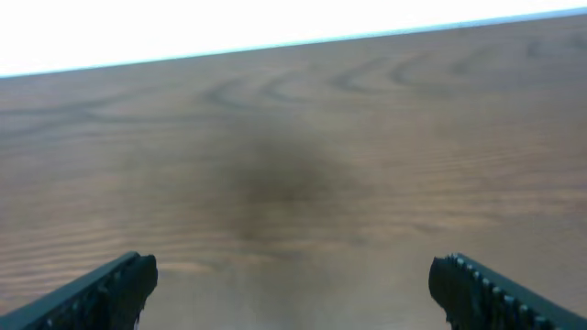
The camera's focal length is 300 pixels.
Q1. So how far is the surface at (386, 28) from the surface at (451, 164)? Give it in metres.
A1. 0.268

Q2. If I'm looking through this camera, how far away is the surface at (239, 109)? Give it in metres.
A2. 0.443

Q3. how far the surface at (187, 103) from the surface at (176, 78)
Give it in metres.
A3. 0.058

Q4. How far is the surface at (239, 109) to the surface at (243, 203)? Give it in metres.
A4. 0.150

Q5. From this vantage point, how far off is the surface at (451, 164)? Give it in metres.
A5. 0.397

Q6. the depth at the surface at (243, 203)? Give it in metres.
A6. 0.372

